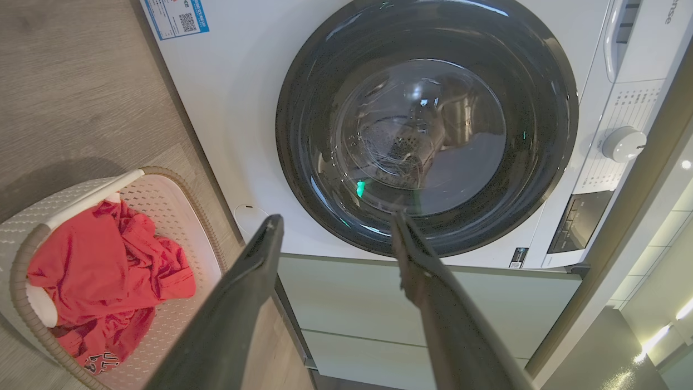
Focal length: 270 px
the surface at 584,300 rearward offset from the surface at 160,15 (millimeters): 164
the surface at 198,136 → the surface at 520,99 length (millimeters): 595
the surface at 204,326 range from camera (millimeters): 65
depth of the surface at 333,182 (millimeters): 531
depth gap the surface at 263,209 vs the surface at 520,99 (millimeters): 269
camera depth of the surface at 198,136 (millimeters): 573
